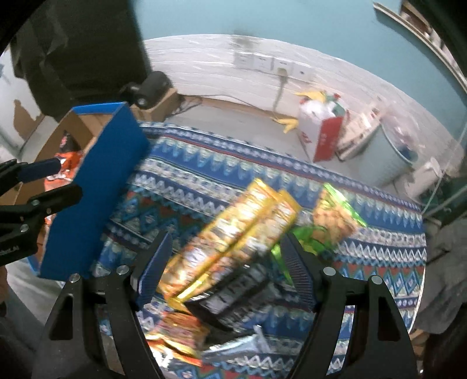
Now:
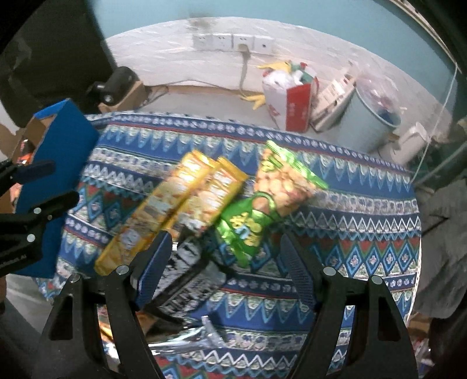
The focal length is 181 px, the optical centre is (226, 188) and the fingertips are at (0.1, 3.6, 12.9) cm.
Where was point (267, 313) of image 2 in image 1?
[303, 323]
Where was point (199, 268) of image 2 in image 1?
[263, 285]
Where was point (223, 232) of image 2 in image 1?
[276, 254]
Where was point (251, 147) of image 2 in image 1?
[303, 182]
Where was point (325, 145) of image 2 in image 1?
[361, 185]
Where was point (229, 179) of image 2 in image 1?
[289, 210]
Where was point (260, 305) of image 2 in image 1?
[299, 316]
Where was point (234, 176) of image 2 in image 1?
[293, 208]
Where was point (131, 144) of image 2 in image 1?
[190, 162]
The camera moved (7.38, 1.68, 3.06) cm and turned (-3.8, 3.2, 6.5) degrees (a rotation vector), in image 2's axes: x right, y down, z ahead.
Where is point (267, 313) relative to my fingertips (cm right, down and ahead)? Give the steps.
Same point in image 1: (303, 323)
Lens distortion: too large to triangulate
Estimated depth ≈ 18.2 cm
Right of the camera ≈ 5.2 cm
Down from the camera ≈ 15.7 cm
Offset = (right, down, depth) - fingertips = (5.2, 15.7, 18.2) - (0.1, 3.6, 12.9) = (5.1, 12.1, 5.3) cm
Between the fingers? no
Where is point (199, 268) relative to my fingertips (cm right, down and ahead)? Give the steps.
Same point in image 1: (263, 285)
Lens distortion: too large to triangulate
Estimated depth ≈ 17.0 cm
Right of the camera ≈ -2.7 cm
Down from the camera ≈ 8.1 cm
Offset = (right, down, depth) - fingertips = (-2.7, 8.1, 17.0) - (0.1, 3.6, 12.9) = (-2.8, 4.5, 4.1) cm
Between the fingers? no
